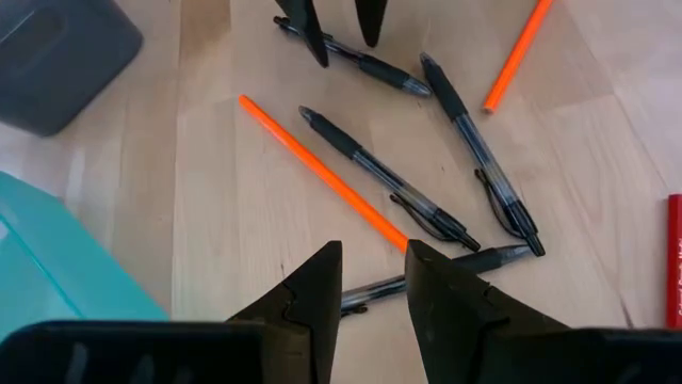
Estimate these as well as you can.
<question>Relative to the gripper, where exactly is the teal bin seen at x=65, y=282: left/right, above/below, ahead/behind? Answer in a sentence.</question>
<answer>Along the gripper's own axes, the teal bin seen at x=65, y=282 is offset from the fingertips by 5.7 in to the left, 1.5 in down and 1.7 in forward.</answer>
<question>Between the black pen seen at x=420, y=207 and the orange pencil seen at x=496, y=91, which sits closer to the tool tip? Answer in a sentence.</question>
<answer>Of the black pen seen at x=420, y=207 and the orange pencil seen at x=496, y=91, the one the claw is nearest to is the black pen.</answer>
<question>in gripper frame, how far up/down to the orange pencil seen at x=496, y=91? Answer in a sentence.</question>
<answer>The up/down move of the end effector in its own frame that lines it up with the orange pencil seen at x=496, y=91 is 1.7 in up.</answer>
